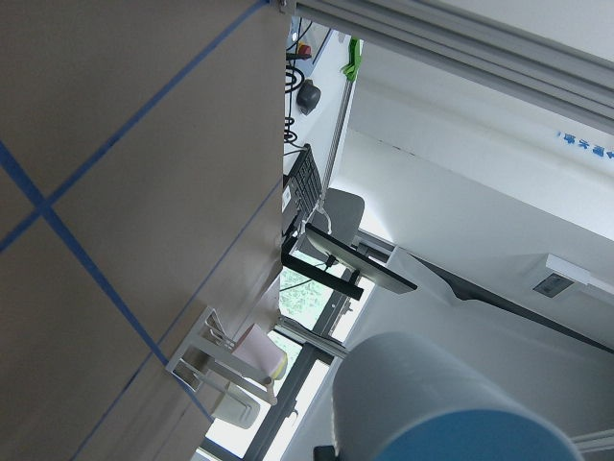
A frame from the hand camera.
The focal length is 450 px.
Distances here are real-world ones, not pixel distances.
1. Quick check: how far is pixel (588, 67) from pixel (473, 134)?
Somewhere around 216.3 centimeters.
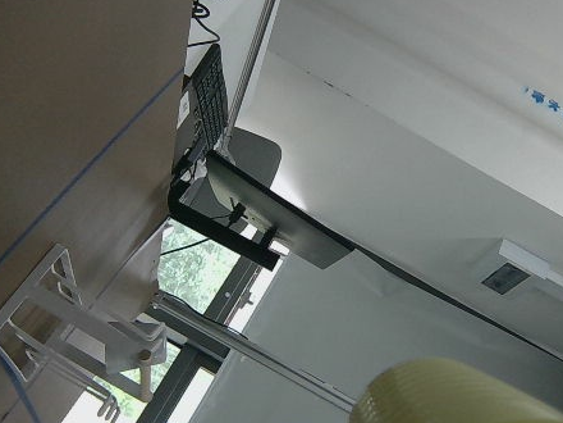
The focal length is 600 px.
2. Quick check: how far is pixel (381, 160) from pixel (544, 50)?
Somewhere around 89.2 centimeters.
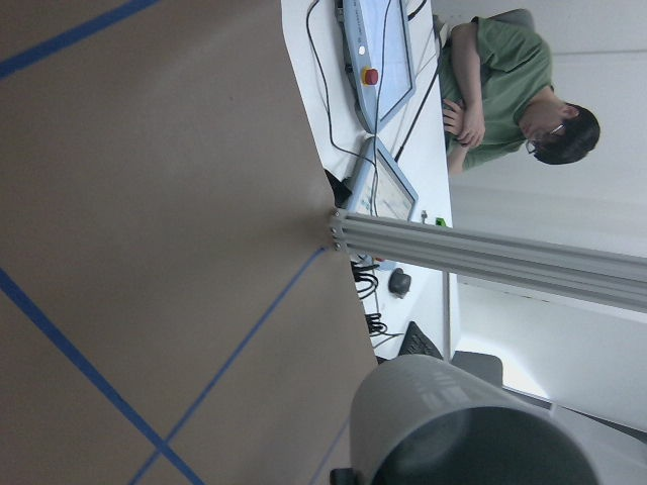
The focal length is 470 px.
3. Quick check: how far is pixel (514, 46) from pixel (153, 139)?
Somewhere around 143.6 centimeters.
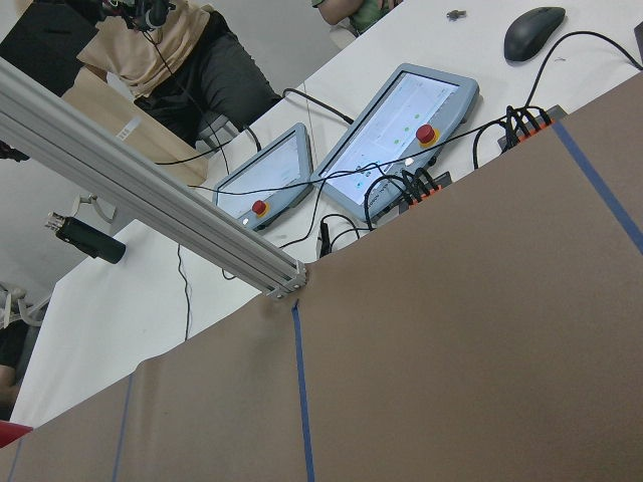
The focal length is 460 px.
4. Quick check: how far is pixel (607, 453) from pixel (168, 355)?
Somewhere around 66.2 centimeters.
